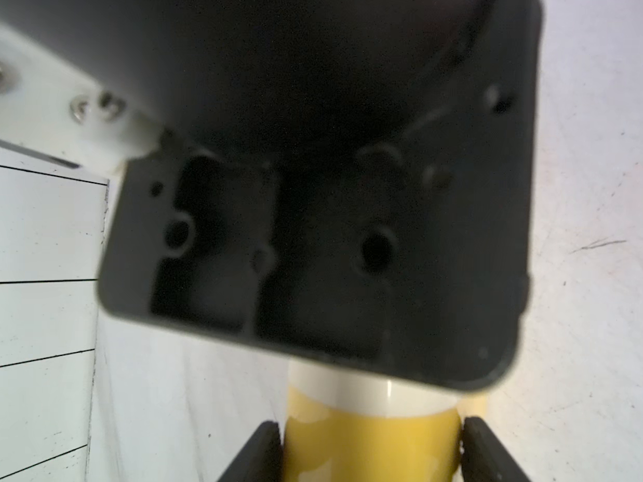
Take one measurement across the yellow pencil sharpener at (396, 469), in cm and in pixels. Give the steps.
Physical span ≈ 4.2 cm
Endpoints: (284, 450), (459, 480)
Span in pixels = √((459 - 284)² + (480 - 450)²) = 178 px
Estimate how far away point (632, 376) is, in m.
0.116
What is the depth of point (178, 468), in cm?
20.4
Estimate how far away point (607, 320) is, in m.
0.119
